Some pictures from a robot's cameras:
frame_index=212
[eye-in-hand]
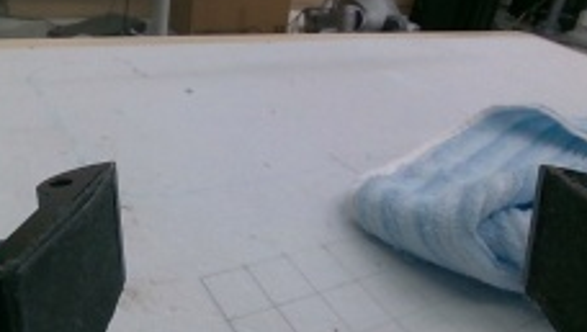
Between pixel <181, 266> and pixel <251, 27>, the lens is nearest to pixel <181, 266>.
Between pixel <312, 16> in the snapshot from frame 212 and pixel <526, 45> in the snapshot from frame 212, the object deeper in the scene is pixel <312, 16> in the snapshot from frame 212.
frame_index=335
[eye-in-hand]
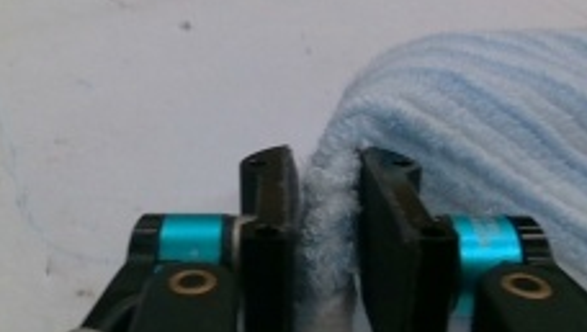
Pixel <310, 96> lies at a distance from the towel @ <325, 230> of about 12.7 cm.
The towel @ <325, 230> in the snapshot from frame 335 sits 10.9 cm from the camera.
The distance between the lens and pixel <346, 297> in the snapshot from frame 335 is 10.8 cm.
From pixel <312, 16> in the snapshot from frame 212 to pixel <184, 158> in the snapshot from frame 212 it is 253.7 cm.
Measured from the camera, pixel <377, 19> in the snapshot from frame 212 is 260.0 cm away.
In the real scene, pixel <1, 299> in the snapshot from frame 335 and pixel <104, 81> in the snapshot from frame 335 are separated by 10.3 cm, point to point.
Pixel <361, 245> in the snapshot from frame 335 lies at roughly 10.7 cm from the camera.
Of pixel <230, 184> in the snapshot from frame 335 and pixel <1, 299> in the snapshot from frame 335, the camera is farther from pixel <230, 184> in the snapshot from frame 335.
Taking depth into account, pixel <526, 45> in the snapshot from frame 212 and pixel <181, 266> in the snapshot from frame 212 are 57.9 cm apart.
